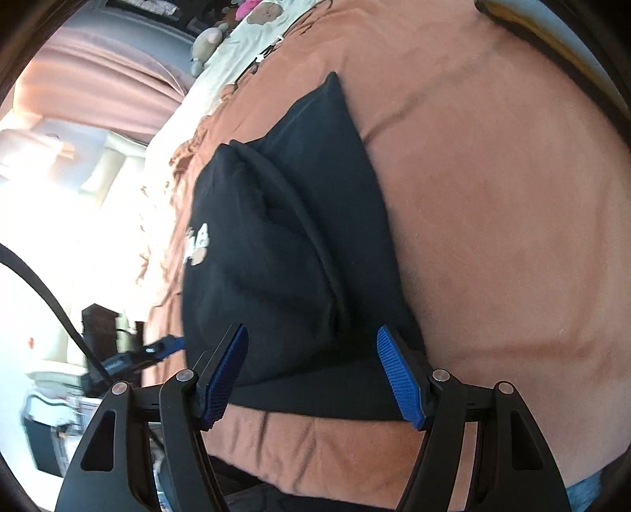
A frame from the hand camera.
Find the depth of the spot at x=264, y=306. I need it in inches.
~8.0 in
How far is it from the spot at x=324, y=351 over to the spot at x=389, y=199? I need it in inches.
~4.7 in
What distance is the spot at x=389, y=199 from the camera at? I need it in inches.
~6.7 in
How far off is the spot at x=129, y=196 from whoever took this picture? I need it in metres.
~1.361 m
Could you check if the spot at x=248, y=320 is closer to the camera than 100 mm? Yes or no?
No
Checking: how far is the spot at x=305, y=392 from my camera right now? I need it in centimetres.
~18.5 cm
